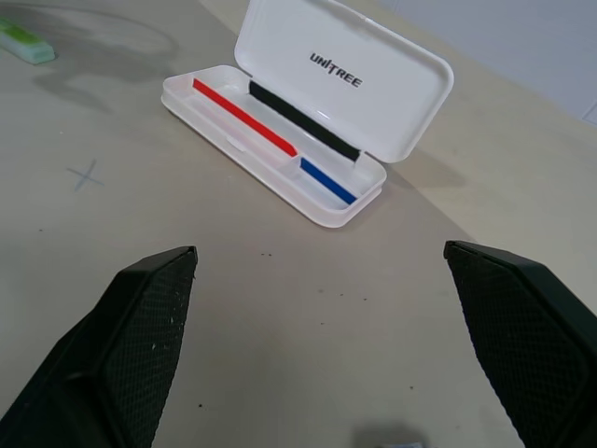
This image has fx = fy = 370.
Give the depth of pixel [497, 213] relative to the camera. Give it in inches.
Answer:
14.2 in
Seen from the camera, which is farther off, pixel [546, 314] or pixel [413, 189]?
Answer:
pixel [413, 189]
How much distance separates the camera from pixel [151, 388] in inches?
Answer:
2.8 in
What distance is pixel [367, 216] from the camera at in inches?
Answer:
12.0 in
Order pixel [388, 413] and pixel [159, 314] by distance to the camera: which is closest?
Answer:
pixel [159, 314]
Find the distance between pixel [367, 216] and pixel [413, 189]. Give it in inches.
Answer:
2.9 in
